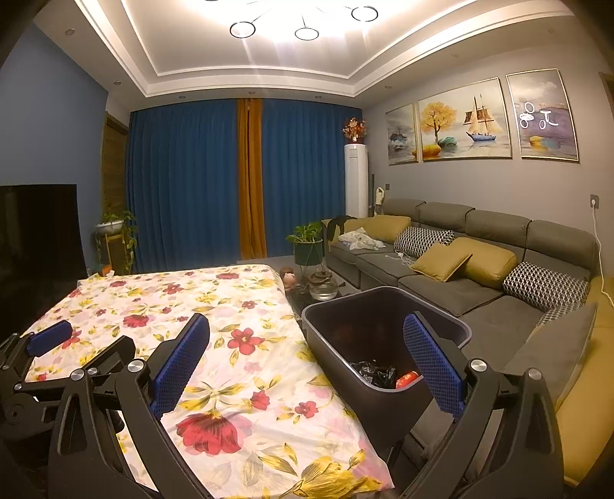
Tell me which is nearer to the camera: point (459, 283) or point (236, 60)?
point (459, 283)

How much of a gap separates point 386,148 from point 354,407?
3.433 m

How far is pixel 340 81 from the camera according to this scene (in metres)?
2.707

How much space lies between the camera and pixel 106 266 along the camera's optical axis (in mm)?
1572

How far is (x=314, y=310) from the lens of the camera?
41.3 centimetres

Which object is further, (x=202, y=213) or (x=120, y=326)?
(x=202, y=213)

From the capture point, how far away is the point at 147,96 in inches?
80.57

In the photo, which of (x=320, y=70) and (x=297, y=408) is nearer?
(x=297, y=408)

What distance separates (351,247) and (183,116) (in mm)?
2902

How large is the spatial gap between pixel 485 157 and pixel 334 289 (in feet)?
6.286

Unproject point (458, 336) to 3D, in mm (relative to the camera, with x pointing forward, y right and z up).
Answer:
(331, 264, -147)

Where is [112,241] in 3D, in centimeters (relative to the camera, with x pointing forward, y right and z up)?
(170.3, -183.9, 9.6)

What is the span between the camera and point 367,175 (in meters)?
3.319

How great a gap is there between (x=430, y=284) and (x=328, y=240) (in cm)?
168.6

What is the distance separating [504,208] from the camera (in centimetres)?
151.2

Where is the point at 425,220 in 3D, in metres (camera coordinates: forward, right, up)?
(2.308, 1.281, 0.331)

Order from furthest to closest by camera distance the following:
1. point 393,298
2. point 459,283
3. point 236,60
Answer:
point 236,60 > point 459,283 > point 393,298

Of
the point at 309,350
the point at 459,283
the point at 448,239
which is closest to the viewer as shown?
the point at 309,350

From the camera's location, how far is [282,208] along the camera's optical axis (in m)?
3.352

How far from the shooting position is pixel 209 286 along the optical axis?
657 millimetres

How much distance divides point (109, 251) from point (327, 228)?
100.36 inches

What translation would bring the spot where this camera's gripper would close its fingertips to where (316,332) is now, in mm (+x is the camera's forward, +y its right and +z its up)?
(205, 15, -83)

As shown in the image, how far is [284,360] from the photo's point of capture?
0.350 metres

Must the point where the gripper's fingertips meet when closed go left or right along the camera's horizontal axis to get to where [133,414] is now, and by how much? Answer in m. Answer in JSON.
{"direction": "left", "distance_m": 0.051}

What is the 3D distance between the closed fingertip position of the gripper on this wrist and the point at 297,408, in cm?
20.4

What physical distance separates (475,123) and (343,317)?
237.1 centimetres

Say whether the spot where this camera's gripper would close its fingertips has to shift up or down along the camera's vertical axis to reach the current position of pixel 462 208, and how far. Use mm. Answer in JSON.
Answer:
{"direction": "up", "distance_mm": 442}
